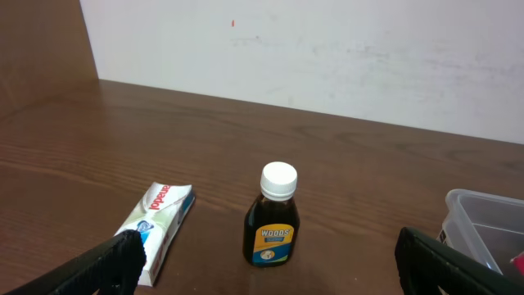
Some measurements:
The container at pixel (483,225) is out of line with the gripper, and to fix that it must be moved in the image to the left.
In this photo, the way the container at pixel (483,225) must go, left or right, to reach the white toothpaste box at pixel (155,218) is left.
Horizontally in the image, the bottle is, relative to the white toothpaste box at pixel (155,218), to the right.
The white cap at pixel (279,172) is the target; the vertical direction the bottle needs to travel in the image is up.
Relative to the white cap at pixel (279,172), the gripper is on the left.
